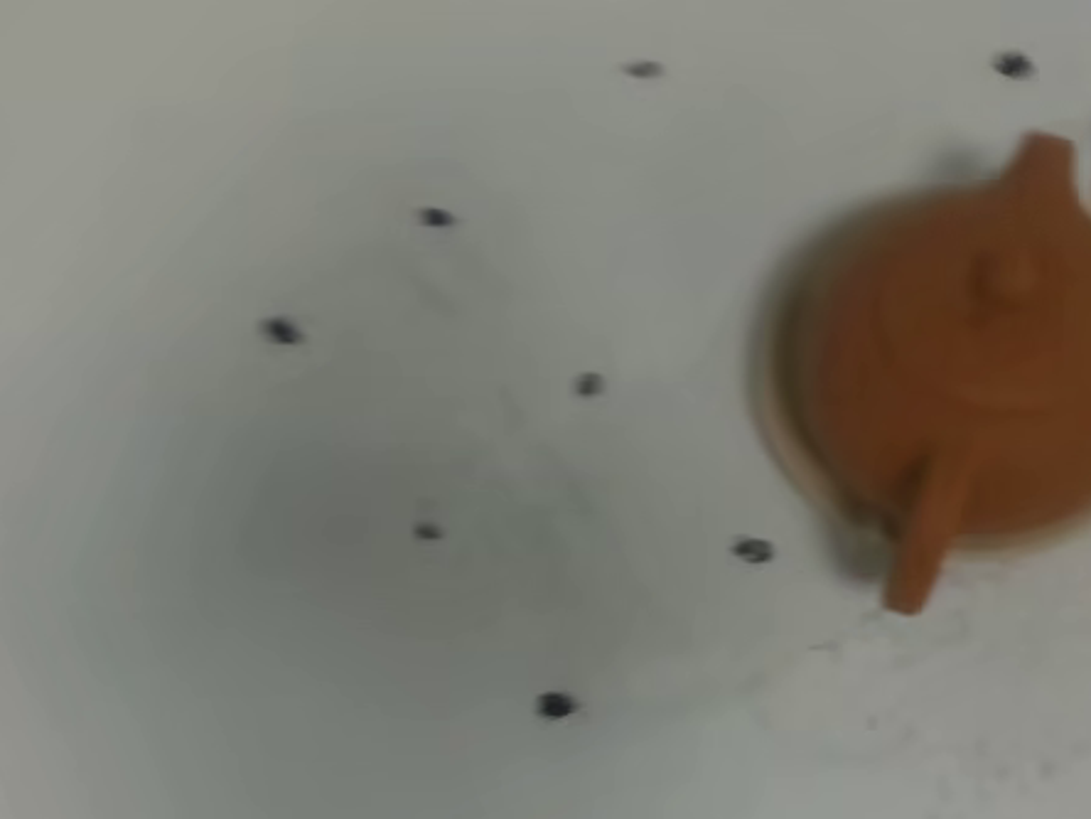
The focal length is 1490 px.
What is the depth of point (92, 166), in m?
0.46
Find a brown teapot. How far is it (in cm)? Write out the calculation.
Pixel: (981, 350)
Opposite edges: (891, 223), (1063, 518)
Apparent span = √((1063 - 891)² + (518 - 223)²) = 341 px
Real span ≈ 8.2 cm
Distance from the camera = focal length × real span / apparent span = 1490 × 8.2 / 341 = 35.8 cm
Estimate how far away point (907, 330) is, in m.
0.35
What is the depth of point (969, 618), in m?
0.38
